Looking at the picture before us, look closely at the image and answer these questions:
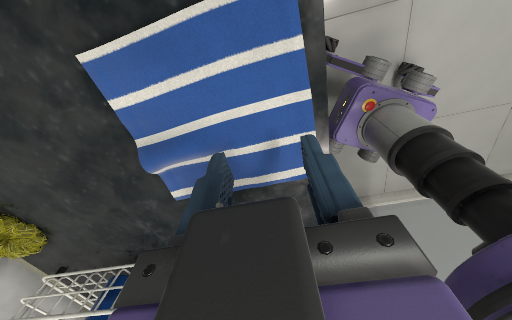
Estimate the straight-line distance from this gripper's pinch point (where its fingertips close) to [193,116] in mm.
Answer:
117

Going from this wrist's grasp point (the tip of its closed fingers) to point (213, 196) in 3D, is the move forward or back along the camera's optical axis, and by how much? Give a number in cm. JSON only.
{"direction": "back", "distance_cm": 4.4}

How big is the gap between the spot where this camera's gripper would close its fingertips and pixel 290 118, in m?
0.093

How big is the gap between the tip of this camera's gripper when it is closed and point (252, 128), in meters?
0.089

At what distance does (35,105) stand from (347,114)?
2.480ft

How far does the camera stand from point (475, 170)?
0.412 meters

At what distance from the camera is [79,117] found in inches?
9.33

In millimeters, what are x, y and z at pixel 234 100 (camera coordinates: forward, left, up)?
(220, 23, 65)

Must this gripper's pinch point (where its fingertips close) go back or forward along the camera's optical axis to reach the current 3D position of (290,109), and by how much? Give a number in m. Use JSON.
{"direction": "forward", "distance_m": 0.067}

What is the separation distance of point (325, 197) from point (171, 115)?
0.199m

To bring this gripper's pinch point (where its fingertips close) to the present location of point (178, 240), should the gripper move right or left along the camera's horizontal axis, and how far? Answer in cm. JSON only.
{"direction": "left", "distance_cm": 4.1}

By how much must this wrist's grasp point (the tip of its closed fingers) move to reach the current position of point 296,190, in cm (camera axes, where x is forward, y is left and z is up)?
(13.9, -5.3, -4.5)

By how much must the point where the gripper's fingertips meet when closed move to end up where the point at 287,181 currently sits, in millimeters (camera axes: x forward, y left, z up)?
(122, -37, -30)

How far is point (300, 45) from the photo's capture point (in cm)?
19.0

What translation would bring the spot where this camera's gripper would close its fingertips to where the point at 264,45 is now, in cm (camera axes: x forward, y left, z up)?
(3.3, -0.1, 10.7)

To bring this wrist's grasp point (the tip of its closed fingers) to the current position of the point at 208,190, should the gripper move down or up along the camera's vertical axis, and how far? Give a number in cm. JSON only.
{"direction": "down", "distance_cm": 1.9}

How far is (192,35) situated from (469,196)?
0.545 meters

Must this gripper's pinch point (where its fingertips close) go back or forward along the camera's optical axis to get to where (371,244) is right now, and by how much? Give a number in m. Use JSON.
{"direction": "back", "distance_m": 0.097}

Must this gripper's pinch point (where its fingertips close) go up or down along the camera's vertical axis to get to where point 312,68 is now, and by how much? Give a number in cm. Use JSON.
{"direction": "up", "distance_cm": 9.2}

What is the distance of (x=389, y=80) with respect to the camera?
1026mm
